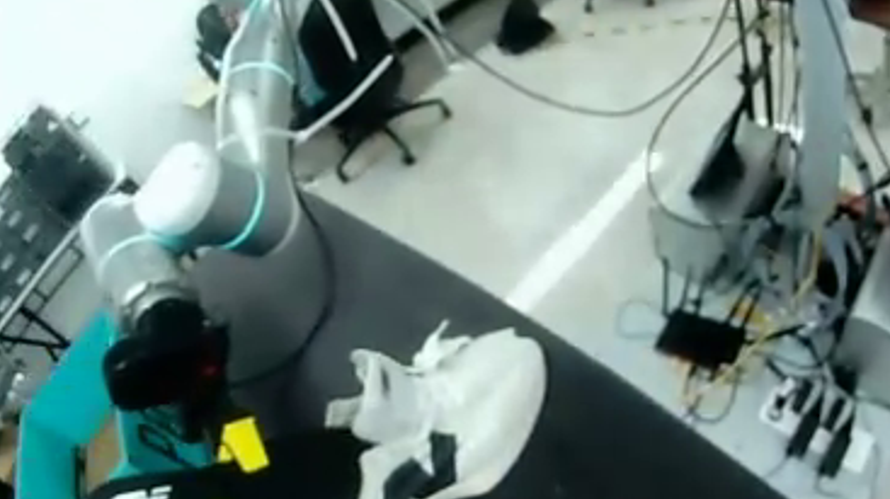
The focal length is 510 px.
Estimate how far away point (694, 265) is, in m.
1.09
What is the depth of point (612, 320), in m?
1.26
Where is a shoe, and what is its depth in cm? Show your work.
Location: (449, 417)
Endpoints: (327, 409), (495, 486)
Size in pixels = √((495 − 327)² + (486 − 409)²) = 185 px
True size ≈ 16.3 cm
Distance from the camera = focal length × true size ÷ size in pixels = 510 × 16.3 ÷ 185 = 44.9 cm
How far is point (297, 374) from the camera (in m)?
0.65
